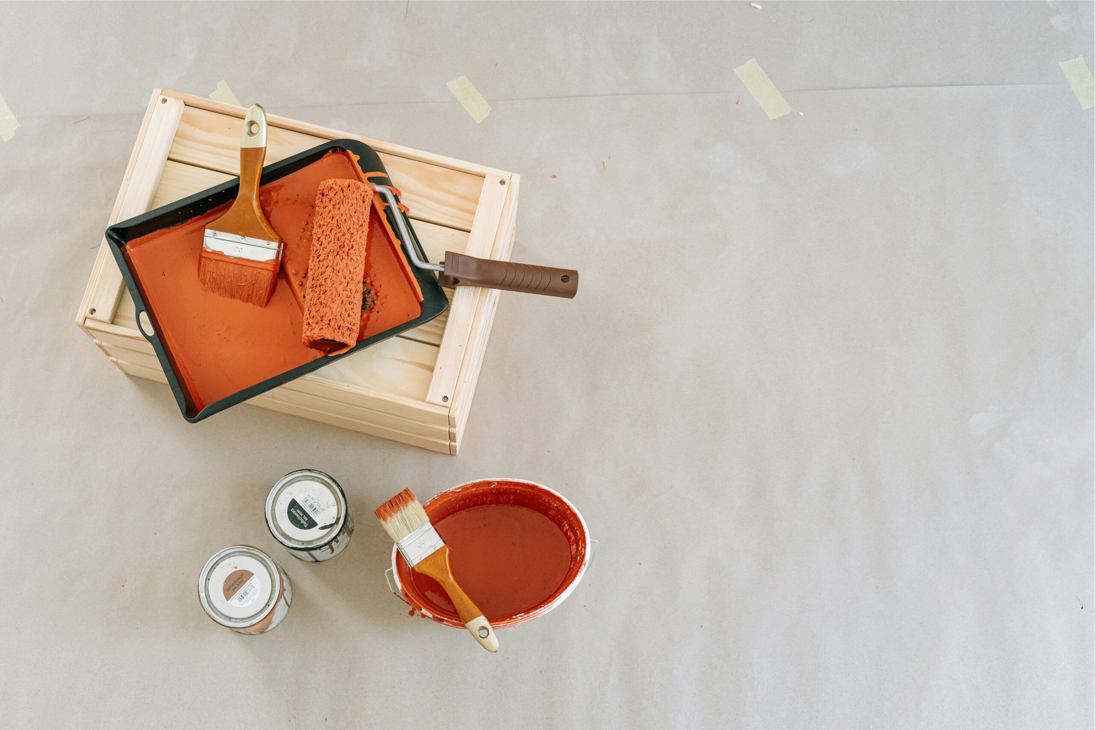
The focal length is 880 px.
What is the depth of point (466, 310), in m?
0.947
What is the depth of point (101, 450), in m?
1.088
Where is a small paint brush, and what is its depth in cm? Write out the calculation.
Position in the image: (244, 229)
Endpoints: (235, 297), (255, 104)
Span in pixels = sqrt((255 - 235)^2 + (297 - 104)^2) = 194 px
True span ≈ 19.9 cm
Depth = focal length * true span / span in pixels = 880 * 19.9 / 194 = 90.3 cm
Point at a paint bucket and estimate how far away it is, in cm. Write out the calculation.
Position in the image: (501, 551)
Endpoints: (389, 582), (586, 529)
Span in pixels = sqrt((586 - 389)^2 + (582 - 529)^2) = 204 px
True span ≈ 23.5 cm
Depth = focal length * true span / span in pixels = 880 * 23.5 / 204 = 101.4 cm
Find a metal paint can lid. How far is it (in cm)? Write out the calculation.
Position in the image: (239, 586)
Endpoints: (209, 616), (268, 556)
Span in pixels = sqrt((268 - 209)^2 + (616 - 556)^2) = 84 px
True span ≈ 9.5 cm
Depth = focal length * true span / span in pixels = 880 * 9.5 / 84 = 99.5 cm
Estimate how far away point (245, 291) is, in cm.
90.9
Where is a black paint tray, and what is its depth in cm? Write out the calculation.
Position in the image: (221, 317)
Endpoints: (139, 327), (412, 228)
Span in pixels = sqrt((412 - 139)^2 + (327 - 228)^2) = 290 px
True span ≈ 30.1 cm
Depth = focal length * true span / span in pixels = 880 * 30.1 / 290 = 91.3 cm
